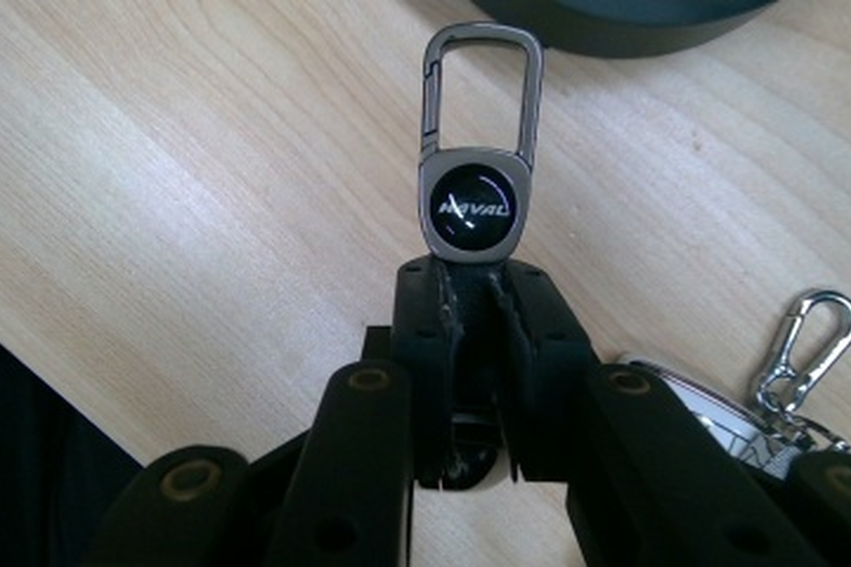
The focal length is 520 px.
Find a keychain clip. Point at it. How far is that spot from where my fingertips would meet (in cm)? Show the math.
Where the fingertips would meet: at (467, 313), depth ≈ 11.2 cm
Keychain clip: at (781, 400), depth ≈ 17.6 cm
Ahead = object depth − fingertip depth = 17.6 − 11.2 = 6.4 cm
Right of the fingertips ≈ 11.3 cm
Down from the fingertips ≈ 3.4 cm
Distance = √(ahead² + right² + down²) = √(6.4² + 11.3² + 3.4²) = 13.4 cm
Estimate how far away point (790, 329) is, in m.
0.173
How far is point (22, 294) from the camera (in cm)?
17.8
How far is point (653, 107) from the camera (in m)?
0.167
